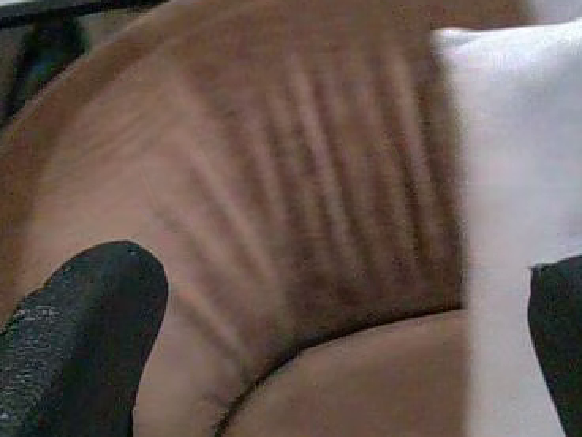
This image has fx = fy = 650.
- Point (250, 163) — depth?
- 62.1 cm.
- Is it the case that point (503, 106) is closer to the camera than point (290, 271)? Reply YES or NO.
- YES.
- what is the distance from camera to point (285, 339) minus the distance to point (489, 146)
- 27.1 cm.
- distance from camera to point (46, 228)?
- 51.0 cm.
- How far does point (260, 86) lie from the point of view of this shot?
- 62.6 cm.
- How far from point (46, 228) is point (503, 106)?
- 35.0 cm.
